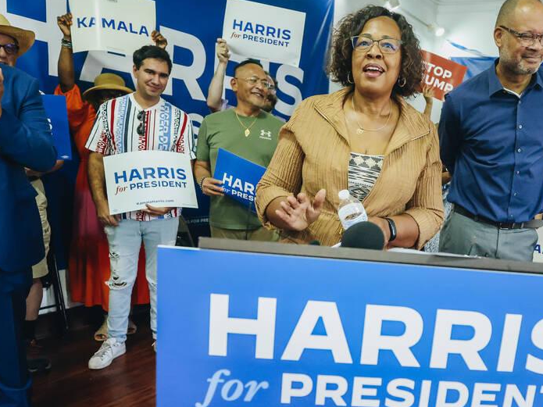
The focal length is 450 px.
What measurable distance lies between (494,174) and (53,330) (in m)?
3.04

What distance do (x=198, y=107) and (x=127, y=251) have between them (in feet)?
5.12

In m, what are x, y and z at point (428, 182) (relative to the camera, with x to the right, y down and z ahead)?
(0.55, -0.07, 1.50)

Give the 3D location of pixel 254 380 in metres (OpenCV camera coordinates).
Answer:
(-0.03, 0.30, 0.75)

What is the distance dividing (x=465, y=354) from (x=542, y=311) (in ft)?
0.49

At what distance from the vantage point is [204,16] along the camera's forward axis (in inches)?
156

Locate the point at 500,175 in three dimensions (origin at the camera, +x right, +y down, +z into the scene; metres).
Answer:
(0.97, -0.12, 1.78)

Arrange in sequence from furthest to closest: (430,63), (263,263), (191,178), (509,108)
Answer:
(430,63) > (191,178) > (509,108) > (263,263)

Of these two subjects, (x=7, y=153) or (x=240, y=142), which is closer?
(x=7, y=153)

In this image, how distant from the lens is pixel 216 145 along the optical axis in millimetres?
3051

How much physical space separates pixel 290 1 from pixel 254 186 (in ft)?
9.21

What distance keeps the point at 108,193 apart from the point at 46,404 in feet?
3.78

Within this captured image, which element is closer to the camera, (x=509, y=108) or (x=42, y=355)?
(x=509, y=108)

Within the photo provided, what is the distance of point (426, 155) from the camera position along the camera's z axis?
146cm

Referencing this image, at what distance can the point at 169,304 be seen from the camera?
2.45 ft

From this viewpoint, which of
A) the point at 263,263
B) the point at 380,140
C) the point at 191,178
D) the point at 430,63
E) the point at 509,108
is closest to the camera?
the point at 263,263

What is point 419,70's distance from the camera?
5.11 ft

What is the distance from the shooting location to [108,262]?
11.2ft

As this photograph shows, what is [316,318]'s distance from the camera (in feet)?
2.40

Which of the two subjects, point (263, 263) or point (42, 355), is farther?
point (42, 355)

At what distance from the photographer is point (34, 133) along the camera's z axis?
6.10 ft

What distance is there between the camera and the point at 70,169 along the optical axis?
3.41 metres

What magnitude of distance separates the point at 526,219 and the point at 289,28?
2.22m
